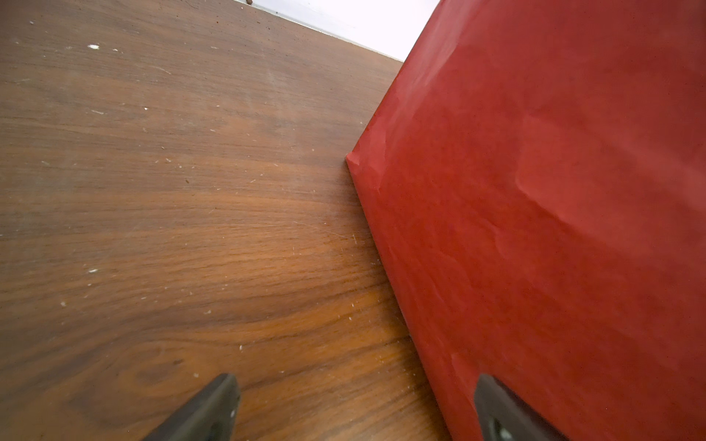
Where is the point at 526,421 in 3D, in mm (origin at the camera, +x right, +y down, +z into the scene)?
(46, 47, 64)

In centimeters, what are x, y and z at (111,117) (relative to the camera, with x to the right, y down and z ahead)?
(-16.7, -7.4, 17.1)

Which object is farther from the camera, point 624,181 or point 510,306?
point 510,306

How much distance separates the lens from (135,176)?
0.523 feet

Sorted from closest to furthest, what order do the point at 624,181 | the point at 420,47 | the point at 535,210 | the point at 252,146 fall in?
1. the point at 624,181
2. the point at 535,210
3. the point at 420,47
4. the point at 252,146

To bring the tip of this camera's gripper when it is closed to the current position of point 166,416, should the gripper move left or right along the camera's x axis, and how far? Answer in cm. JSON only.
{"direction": "left", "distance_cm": 8.9}

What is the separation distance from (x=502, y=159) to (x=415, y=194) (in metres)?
0.060

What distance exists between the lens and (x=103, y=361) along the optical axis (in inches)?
4.57

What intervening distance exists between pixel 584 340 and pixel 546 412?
0.134 feet

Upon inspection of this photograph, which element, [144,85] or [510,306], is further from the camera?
[144,85]

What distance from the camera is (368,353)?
6.77 inches

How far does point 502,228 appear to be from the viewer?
0.393 feet

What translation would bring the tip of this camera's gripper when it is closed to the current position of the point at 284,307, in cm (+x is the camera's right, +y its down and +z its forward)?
(-4.5, -0.3, 6.7)

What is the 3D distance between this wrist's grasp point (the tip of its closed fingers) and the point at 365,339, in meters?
0.084

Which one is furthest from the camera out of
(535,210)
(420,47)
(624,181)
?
(420,47)

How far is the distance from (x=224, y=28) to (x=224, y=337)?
0.976 ft

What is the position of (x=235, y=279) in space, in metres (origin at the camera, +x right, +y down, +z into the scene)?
(-0.074, 0.029, 0.157)

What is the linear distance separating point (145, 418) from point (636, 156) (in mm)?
219

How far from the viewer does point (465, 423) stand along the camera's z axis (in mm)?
151

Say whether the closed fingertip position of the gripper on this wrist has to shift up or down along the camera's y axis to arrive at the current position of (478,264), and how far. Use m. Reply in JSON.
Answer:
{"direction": "up", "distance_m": 0.033}

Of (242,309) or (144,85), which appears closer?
(242,309)

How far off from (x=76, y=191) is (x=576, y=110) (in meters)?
0.249

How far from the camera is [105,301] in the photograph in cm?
12.6

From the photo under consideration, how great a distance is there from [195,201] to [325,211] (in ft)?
0.311

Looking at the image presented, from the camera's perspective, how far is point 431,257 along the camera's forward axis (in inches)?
6.34

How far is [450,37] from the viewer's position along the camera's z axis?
136 mm

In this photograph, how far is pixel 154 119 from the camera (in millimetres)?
184
